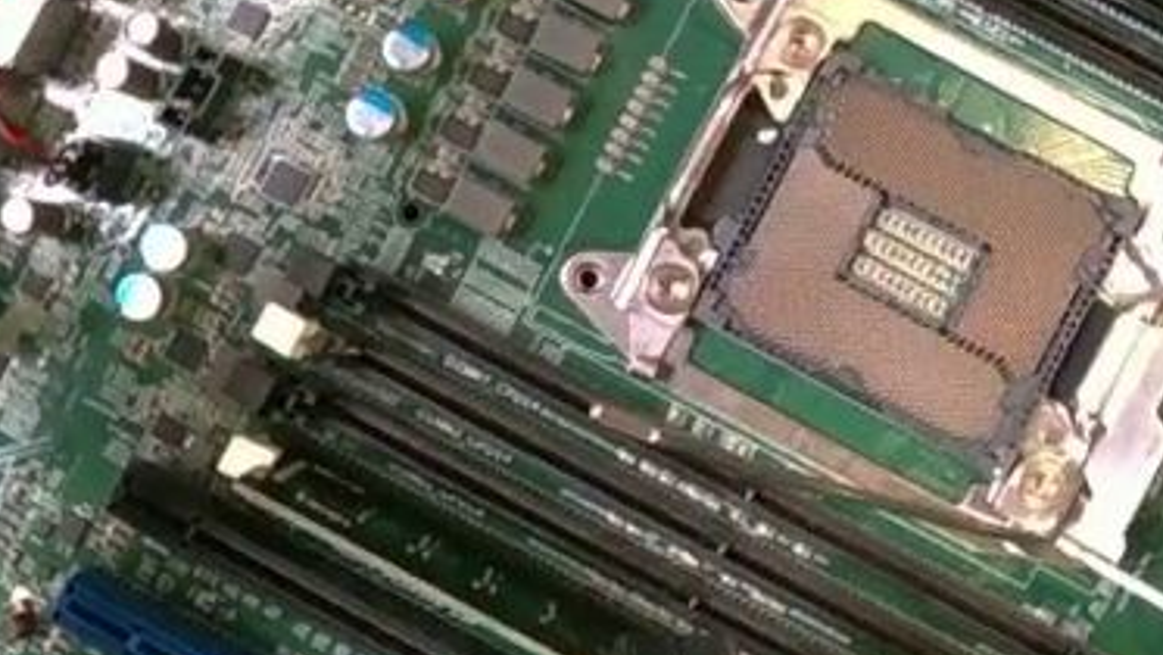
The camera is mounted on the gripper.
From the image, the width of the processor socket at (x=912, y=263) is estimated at 5.8 cm.
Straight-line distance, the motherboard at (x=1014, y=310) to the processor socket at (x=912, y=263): 1.9 cm.
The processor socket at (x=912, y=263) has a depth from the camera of 20.9 cm.
